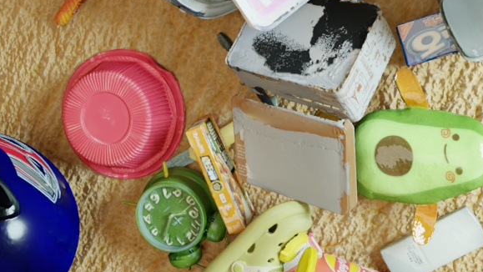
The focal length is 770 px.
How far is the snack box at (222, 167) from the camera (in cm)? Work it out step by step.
Opposite edges: (195, 123), (243, 229)
True span ≈ 15.9 cm
Apparent span = √((243 − 195)² + (229 − 123)²) = 116 px
Distance from the camera = focal length × true span / apparent span = 770 × 15.9 / 116 = 105.5 cm
